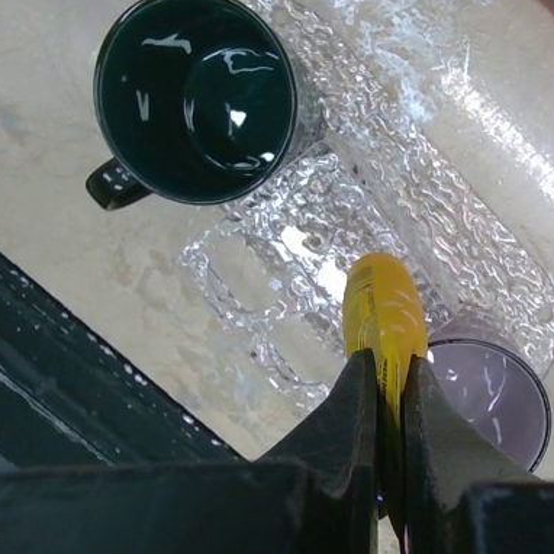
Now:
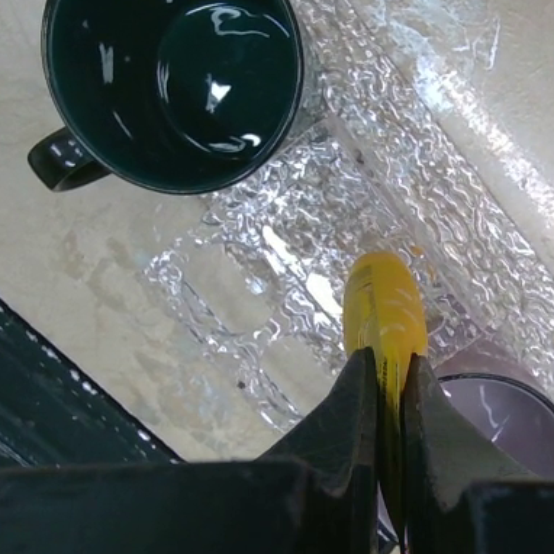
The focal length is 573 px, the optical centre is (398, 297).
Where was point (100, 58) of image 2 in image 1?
[138, 102]
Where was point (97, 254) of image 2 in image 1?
[142, 264]
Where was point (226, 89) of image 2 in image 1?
[243, 116]
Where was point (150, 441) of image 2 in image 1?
[193, 424]
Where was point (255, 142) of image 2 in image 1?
[268, 160]
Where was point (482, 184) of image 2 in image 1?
[465, 183]
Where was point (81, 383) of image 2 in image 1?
[134, 376]
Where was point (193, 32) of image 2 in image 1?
[211, 73]
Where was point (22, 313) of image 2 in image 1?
[83, 318]
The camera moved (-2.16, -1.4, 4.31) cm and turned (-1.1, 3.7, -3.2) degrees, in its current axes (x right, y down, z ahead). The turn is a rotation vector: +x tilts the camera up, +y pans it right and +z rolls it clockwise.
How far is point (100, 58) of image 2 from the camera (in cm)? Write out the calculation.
Match in image 1: (138, 102)
Lens distortion: small
Corrected for the turn = (138, 102) rotated by (1.1, -3.7, 3.2) degrees = (102, 67)
Parallax in y = 67 - 58 = 9 px, too small to triangulate
Depth: about 21.3 cm
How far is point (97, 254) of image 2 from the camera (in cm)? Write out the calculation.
Match in image 1: (142, 264)
Lens distortion: small
Corrected for the turn = (142, 264) rotated by (1.1, -3.7, 3.2) degrees = (98, 236)
Parallax in y = 236 - 254 = -18 px
Pixels from centre = 236 - 297 = -61 px
Depth = (focal length * move down - pixels from centre * move ahead) / parallax = (573 * (-1.4) - (-61) * 4.31) / (-18) = (-802.2 - (-262.91)) / (-18) = -539.29 / (-18) = 30.0 cm
